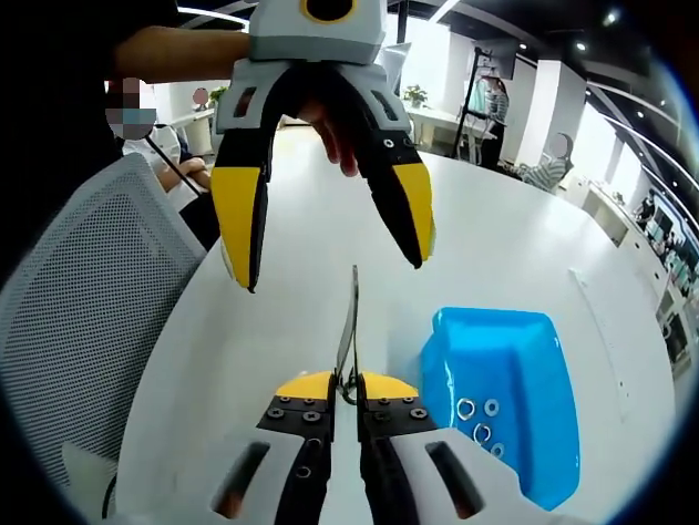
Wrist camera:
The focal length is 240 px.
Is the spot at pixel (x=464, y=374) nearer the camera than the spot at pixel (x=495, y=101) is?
yes
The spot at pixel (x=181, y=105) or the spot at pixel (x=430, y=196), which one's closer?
spot at pixel (x=430, y=196)
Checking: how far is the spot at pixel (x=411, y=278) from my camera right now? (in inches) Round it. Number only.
10
